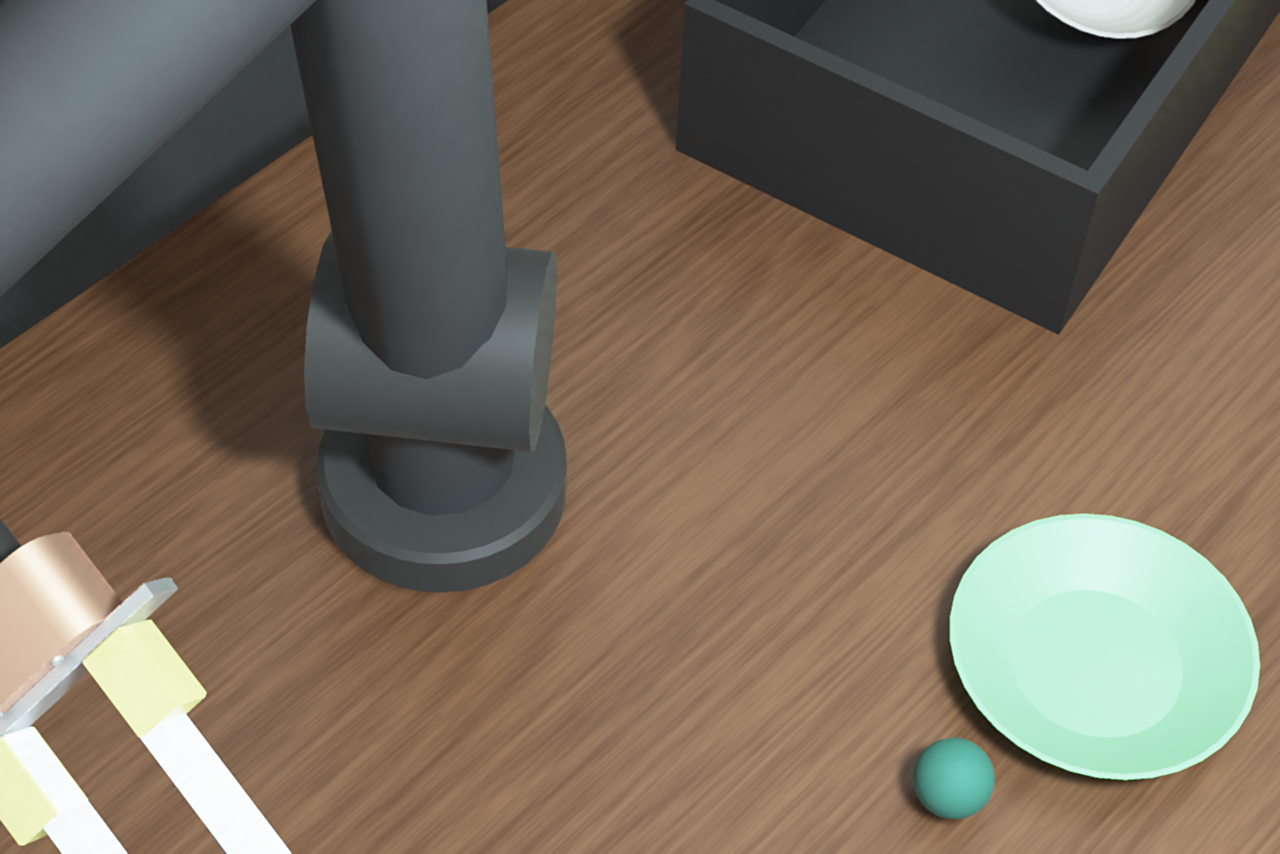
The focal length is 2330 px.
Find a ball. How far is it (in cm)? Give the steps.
Position in the image: (953, 778)
Opposite edges: (913, 778), (994, 778)
Span in pixels = 994 - 913 = 81 px
Physical span ≈ 3.9 cm
Depth = focal length × physical span / span in pixels = 2330 × 3.9 / 81 = 112.2 cm
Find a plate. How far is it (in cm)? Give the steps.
Position in the image: (1104, 646)
Opposite edges: (959, 588), (1250, 704)
Span in pixels = √((1250 - 959)² + (704 - 588)²) = 313 px
Physical span ≈ 15.6 cm
Depth = focal length × physical span / span in pixels = 2330 × 15.6 / 313 = 116.1 cm
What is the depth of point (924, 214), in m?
1.331
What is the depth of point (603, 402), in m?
1.299
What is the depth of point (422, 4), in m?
0.856
